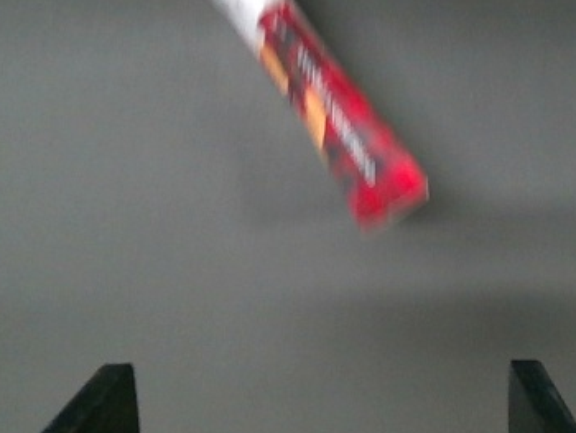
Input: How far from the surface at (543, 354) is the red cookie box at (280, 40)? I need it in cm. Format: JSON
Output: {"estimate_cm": 27}
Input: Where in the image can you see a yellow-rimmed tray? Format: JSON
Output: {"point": null}
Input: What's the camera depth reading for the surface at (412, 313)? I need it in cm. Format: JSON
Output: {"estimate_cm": 43}
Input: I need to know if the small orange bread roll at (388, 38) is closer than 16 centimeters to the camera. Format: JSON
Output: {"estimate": null}
